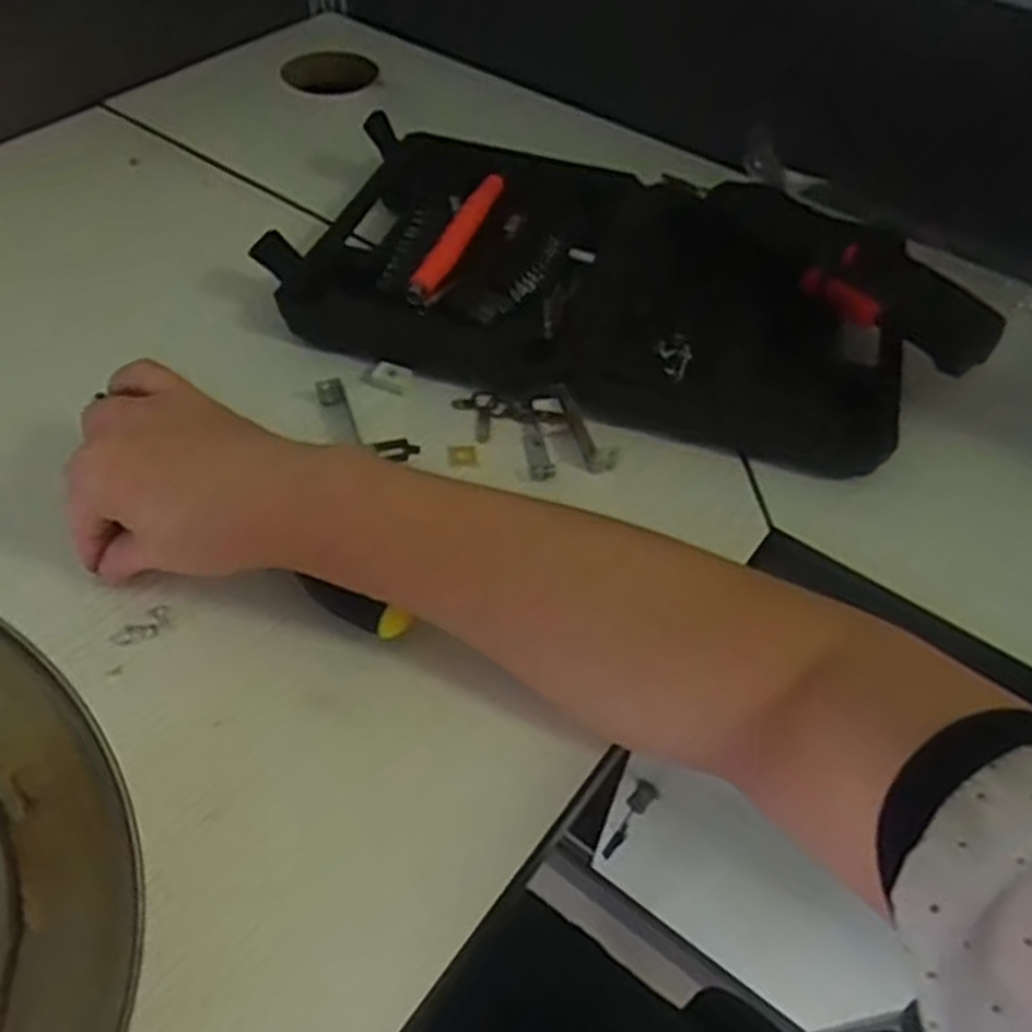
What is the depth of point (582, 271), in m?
0.48
